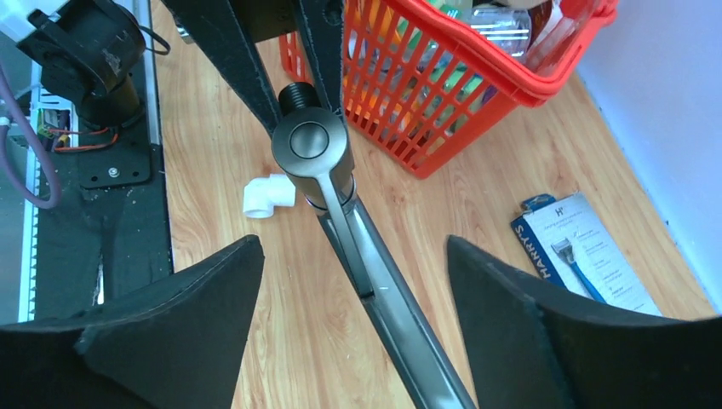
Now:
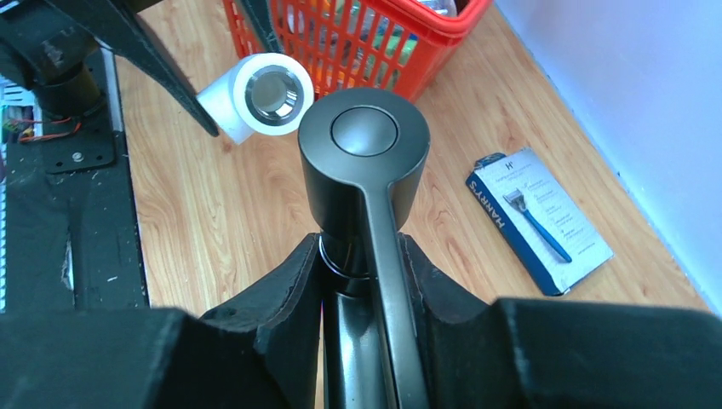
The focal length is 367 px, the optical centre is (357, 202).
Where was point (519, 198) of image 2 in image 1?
[568, 248]
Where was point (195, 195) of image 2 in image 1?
[232, 221]
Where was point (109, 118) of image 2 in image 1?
[147, 129]
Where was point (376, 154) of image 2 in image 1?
moved
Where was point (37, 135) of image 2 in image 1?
[73, 145]
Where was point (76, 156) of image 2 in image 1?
[111, 171]
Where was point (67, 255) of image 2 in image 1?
[99, 280]
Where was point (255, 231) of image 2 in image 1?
[292, 265]
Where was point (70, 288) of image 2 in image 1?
hidden
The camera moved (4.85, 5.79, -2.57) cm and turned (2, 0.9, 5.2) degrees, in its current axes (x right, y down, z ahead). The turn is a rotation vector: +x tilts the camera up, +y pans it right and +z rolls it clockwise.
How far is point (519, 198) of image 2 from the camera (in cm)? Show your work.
Same point in image 1: (568, 248)
Lens distortion: small
Corrected for the turn = (568, 248) rotated by (-2, -0.9, -5.2) degrees = (565, 242)
Disparity in x = 565 - 519 = 46 px
Pixels from centre = 565 - 357 = 208 px
Depth = (focal length * move right - pixels from centre * move ahead) / disparity = (367 * 4.85 - 208 * (-2.57)) / 46 = (1779.95 - (-534.56)) / 46 = 2314.51 / 46 = 50.3 cm
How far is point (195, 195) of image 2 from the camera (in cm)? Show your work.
Same point in image 1: (232, 221)
Lens distortion: small
Corrected for the turn = (232, 221) rotated by (-2, -0.9, -5.2) degrees = (228, 246)
Disparity in y = 246 - 195 = 51 px
Pixels from centre = 246 - 202 = 44 px
Depth = (focal length * move down - pixels from centre * move ahead) / disparity = (367 * 5.79 - 44 * (-2.57)) / 51 = (2124.93 - (-113.08)) / 51 = 2238.01 / 51 = 43.9 cm
